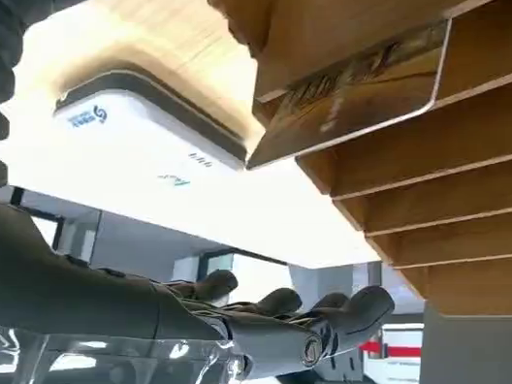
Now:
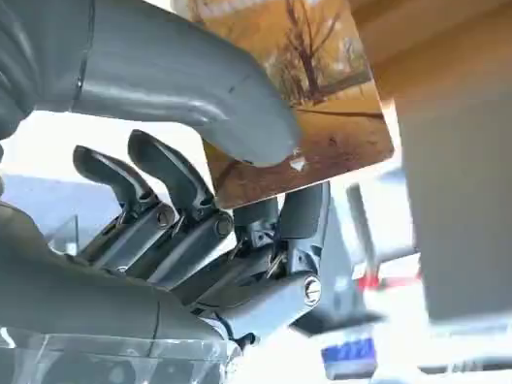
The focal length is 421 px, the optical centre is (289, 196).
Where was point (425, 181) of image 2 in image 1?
[443, 331]
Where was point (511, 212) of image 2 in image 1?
out of view
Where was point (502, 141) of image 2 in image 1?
out of view
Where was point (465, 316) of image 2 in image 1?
out of view
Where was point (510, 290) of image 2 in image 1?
out of view
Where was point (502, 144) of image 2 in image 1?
out of view
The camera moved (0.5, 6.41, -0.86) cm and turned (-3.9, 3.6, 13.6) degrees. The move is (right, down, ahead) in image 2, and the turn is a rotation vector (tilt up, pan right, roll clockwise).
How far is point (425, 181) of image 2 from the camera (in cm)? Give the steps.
Match in image 1: (443, 331)
Lens distortion: small
With the camera's turn undone = (443, 331) rotated by (3.9, -3.6, -13.6) degrees = (434, 263)
Parallax in y = 263 - 181 = 82 px
Pixels from centre = 263 - 196 = 67 px
Depth = (focal length · move down - pixels from centre · move ahead) / parallax = (421 · 6.41 - 67 · (-0.86)) / 82 = (2698.61 - (-57.62)) / 82 = 2756.23 / 82 = 33.6 cm
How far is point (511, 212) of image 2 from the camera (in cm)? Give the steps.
Match in image 1: out of view, so can't triangulate
Estimated depth ≈ 29.2 cm
